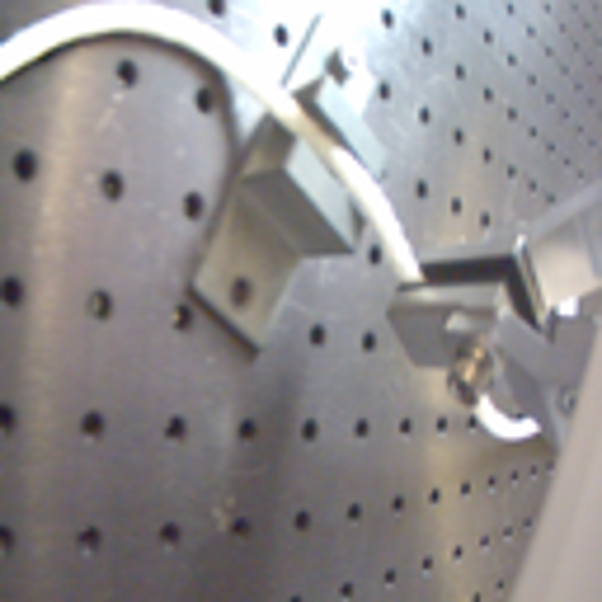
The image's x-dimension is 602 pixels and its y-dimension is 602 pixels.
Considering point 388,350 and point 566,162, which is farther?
point 566,162

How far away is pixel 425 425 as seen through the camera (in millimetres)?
206

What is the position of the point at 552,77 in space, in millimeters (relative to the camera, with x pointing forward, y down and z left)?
(279, -110, -159)

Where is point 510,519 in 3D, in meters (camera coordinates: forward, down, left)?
(0.258, 0.093, -0.118)

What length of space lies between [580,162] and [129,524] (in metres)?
0.326

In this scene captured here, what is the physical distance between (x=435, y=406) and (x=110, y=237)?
0.145m

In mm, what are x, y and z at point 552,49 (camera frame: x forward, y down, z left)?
(281, -126, -162)

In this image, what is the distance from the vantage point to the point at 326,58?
0.539 feet

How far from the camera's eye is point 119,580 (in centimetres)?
12.9

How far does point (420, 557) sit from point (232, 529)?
97mm

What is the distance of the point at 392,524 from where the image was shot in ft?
0.644

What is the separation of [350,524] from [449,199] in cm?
11.3

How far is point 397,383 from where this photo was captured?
0.195 metres

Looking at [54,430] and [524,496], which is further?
[524,496]

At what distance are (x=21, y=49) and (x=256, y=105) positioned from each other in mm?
73

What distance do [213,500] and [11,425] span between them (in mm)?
63

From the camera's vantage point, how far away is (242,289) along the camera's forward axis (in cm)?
15.5

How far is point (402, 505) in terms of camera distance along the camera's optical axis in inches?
7.91

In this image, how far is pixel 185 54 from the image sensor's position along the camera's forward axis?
0.449 ft

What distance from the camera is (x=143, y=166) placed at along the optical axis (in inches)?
5.15

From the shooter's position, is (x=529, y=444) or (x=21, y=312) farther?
(x=529, y=444)

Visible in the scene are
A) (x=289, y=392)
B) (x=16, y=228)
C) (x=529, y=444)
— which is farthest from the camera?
(x=529, y=444)

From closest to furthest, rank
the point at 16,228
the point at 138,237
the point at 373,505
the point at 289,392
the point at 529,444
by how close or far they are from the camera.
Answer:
the point at 16,228 → the point at 138,237 → the point at 289,392 → the point at 373,505 → the point at 529,444
